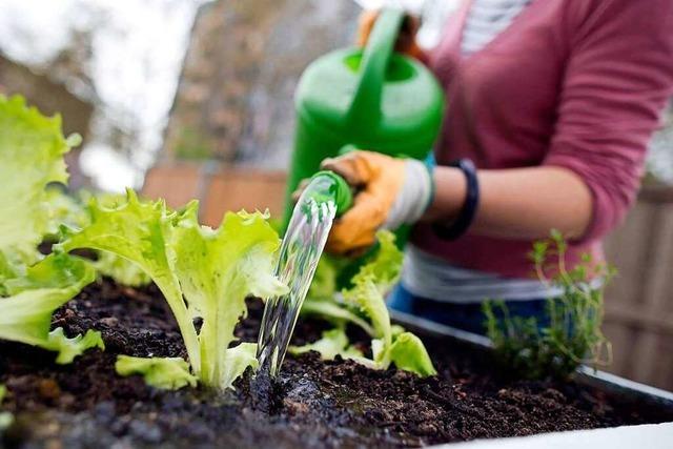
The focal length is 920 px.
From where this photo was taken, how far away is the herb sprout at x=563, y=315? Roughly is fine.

about 0.93m

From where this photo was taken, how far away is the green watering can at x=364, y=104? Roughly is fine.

about 0.89m

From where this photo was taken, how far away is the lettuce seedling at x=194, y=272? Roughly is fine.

about 0.60m

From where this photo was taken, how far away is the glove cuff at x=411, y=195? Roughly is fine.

about 0.85m

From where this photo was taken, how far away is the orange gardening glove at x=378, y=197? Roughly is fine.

about 0.82m

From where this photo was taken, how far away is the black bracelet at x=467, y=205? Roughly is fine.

about 0.88m

